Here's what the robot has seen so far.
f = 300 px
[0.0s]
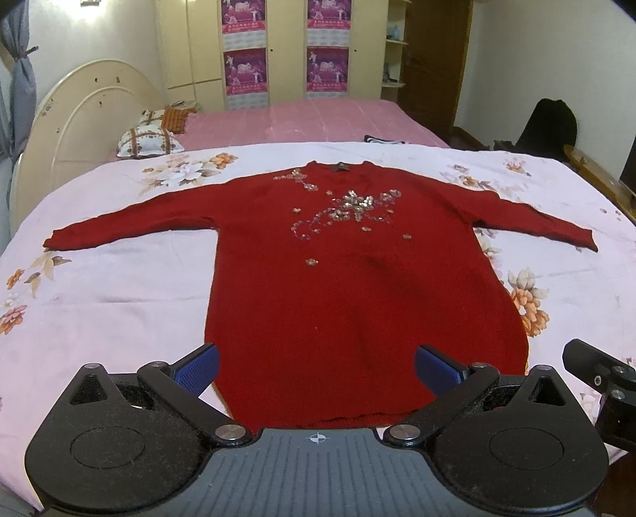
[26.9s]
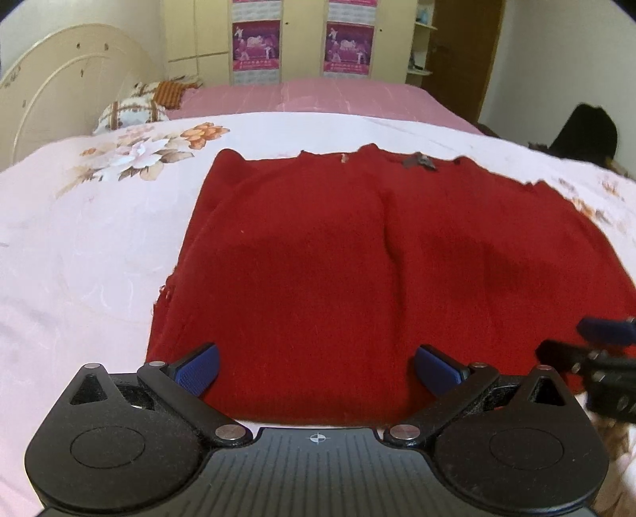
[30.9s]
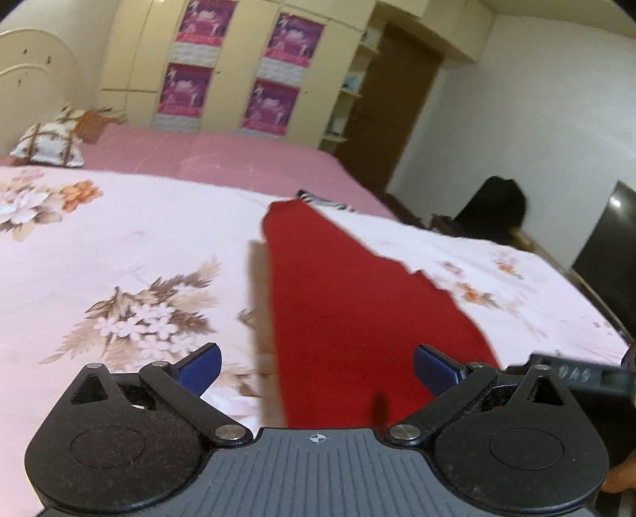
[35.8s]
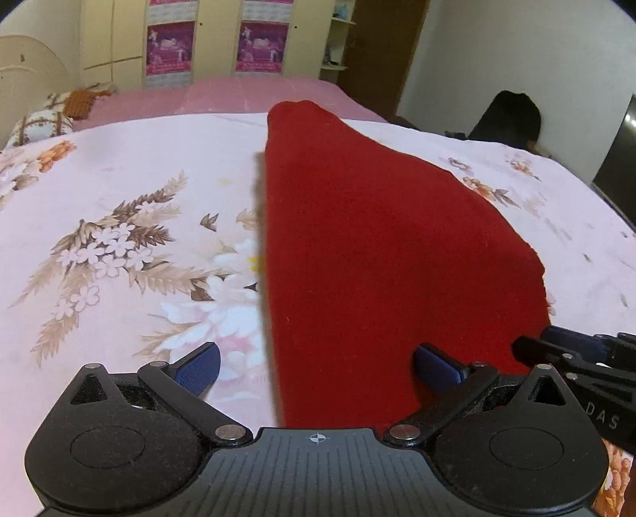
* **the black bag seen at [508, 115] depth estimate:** 1.68m.
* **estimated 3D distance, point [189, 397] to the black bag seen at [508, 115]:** 2.52m.
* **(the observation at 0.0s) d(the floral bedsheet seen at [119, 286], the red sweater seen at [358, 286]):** 0.35m.
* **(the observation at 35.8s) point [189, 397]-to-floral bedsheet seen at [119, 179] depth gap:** 0.16m.
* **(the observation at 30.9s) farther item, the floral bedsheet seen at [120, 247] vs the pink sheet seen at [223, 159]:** The pink sheet.
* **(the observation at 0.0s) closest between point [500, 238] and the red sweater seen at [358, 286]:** The red sweater seen at [358, 286].
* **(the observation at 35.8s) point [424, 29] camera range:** 2.25m.
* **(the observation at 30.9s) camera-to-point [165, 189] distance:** 0.38m.
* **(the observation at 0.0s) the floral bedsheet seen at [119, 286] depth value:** 0.37m.
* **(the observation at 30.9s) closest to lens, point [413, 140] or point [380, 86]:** Point [380, 86].
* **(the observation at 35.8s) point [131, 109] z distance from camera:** 1.17m.
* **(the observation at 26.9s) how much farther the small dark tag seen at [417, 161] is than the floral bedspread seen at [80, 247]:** 0.11m.
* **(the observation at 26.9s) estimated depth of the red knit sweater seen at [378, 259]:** 0.18m.
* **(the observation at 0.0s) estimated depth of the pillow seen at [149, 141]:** 1.26m.
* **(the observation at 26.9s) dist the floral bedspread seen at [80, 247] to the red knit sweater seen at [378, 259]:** 0.25m.
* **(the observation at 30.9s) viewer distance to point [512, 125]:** 1.95m.
